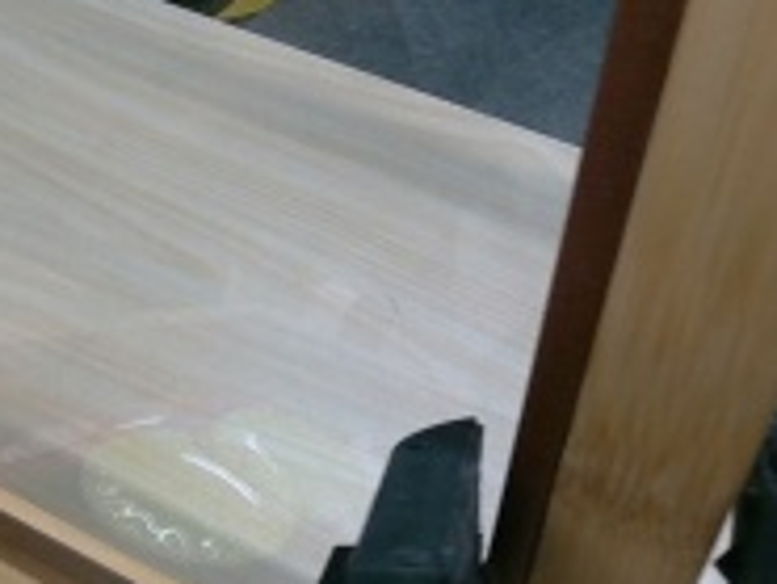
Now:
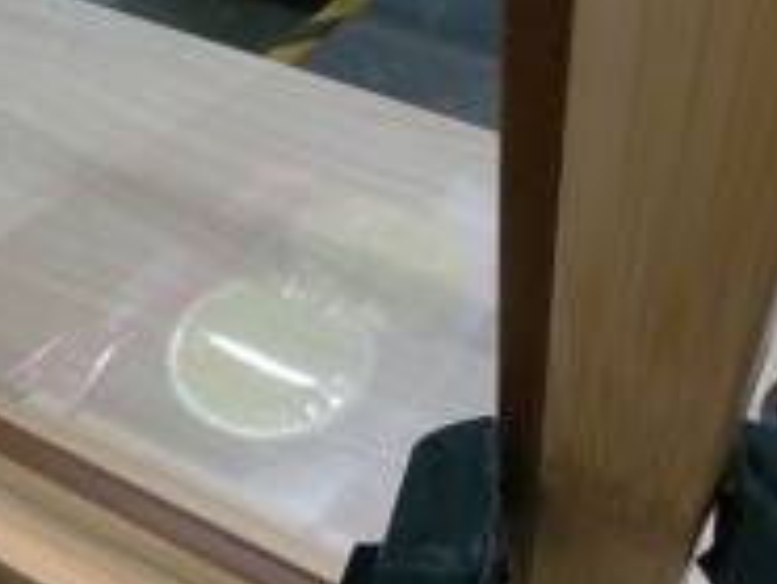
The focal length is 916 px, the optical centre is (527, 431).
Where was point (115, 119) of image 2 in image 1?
[44, 86]
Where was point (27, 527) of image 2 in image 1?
out of view
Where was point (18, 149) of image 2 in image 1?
out of view
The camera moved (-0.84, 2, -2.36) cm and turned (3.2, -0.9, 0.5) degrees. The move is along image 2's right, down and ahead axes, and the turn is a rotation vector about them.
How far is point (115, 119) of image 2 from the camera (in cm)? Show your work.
Same point in image 1: (44, 86)
Lens distortion: small
With the camera's turn undone = (44, 86) rotated by (-3.2, 0.9, -0.5) degrees = (68, 150)
Disparity in x = 68 - 115 = -47 px
Pixels from centre = 68 - 527 = -459 px
Depth = (focal length * move right - pixels from centre * move ahead) / disparity = (916 * (-0.84) - (-459) * (-2.36)) / (-47) = (-769.44 - 1083.24) / (-47) = -1852.68 / (-47) = 39.4 cm
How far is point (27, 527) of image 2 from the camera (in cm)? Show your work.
Same point in image 1: out of view, so can't triangulate
Depth by eye: about 19.6 cm
